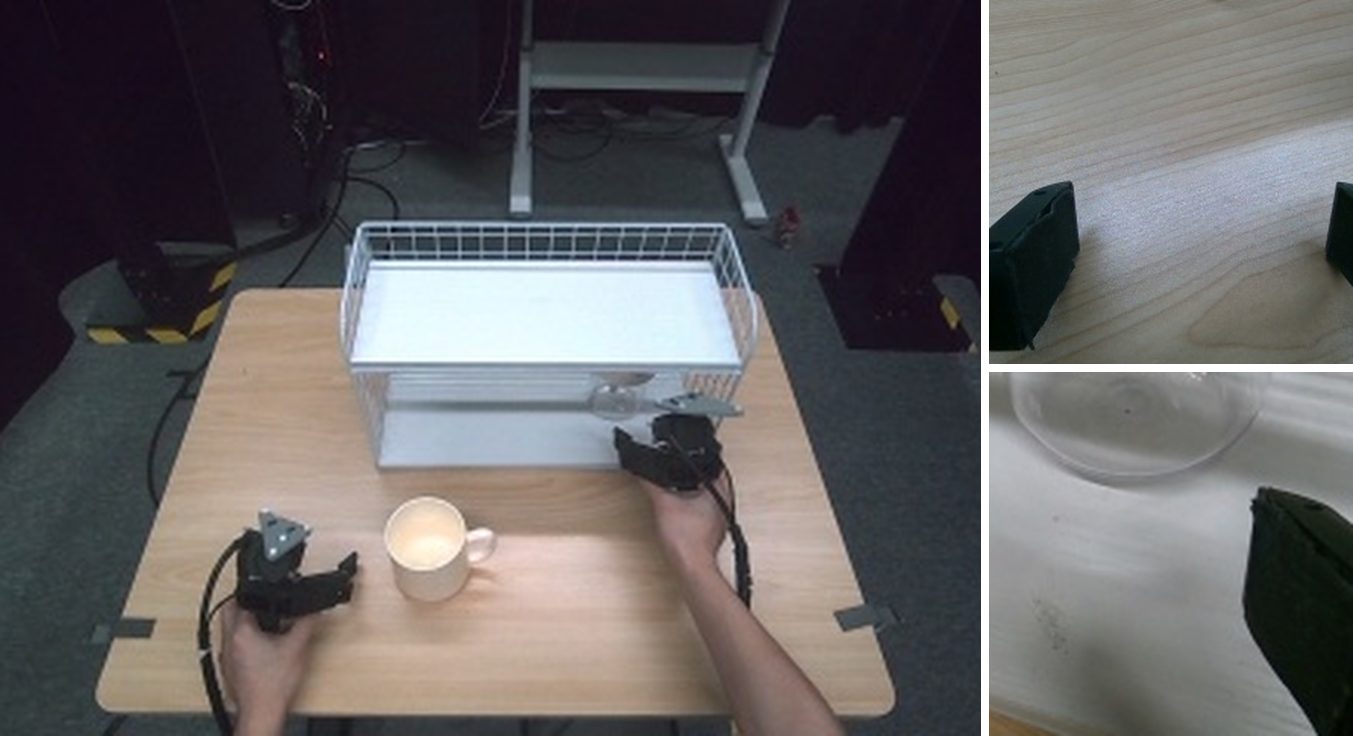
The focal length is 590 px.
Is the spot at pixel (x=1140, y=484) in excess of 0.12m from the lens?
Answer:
Yes.
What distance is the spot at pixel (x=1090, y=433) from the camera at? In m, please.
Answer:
0.145
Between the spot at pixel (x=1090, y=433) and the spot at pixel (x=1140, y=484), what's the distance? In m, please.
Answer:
0.023
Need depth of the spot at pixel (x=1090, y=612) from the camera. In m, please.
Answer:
0.141
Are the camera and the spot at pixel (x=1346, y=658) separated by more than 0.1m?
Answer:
No.
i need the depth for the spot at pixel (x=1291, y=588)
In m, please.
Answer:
0.095
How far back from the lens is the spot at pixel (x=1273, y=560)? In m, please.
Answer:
0.100
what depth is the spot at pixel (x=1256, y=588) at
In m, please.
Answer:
0.107
